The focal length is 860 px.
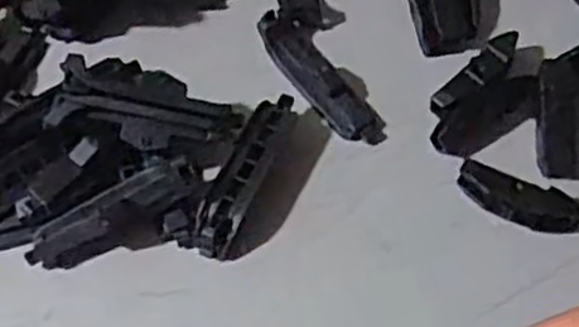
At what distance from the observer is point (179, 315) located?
0.342 m

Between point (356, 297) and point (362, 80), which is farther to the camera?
point (362, 80)

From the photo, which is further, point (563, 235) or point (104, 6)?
point (104, 6)

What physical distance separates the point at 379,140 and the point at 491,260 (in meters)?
0.071

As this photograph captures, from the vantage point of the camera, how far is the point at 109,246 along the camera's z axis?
34.9 centimetres

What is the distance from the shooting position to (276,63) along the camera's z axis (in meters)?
0.393

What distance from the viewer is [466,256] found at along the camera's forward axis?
0.349 meters

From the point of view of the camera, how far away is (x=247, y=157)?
35.8 cm

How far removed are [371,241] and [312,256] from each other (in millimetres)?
25

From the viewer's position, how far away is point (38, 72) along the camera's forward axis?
0.397 meters

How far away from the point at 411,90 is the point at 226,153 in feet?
0.305

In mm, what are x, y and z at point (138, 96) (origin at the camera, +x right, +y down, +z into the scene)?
(-62, -27, 353)

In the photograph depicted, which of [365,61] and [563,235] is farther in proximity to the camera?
[365,61]

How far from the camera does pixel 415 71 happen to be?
1.296ft

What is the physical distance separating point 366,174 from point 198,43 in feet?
0.345

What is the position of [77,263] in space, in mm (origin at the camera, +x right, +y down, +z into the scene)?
(-86, 41, 352)

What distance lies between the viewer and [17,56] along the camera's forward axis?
399 millimetres

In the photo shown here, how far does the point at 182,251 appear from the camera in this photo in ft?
1.159

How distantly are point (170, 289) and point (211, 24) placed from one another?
135mm

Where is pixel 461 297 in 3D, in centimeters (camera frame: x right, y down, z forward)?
(6.8, 5.3, 34.0)

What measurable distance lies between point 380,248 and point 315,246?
1.05 inches
